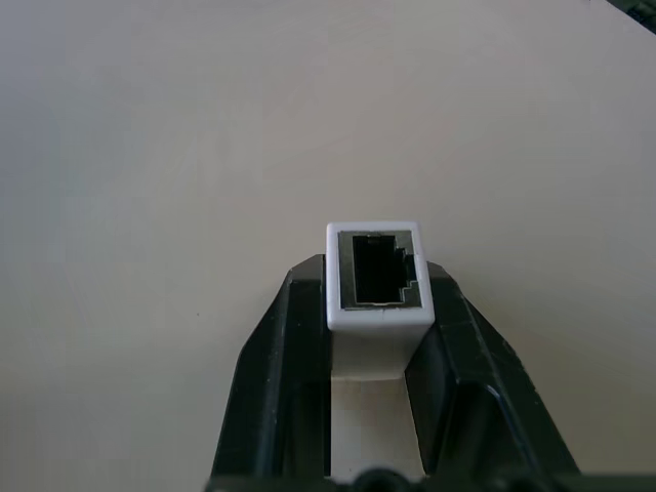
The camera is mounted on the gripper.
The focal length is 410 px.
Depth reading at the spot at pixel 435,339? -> 6.7 centimeters.
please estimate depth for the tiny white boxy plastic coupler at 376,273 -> 8.4 centimeters.
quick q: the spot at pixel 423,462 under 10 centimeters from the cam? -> Yes.
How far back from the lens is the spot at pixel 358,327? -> 6.8 centimeters.
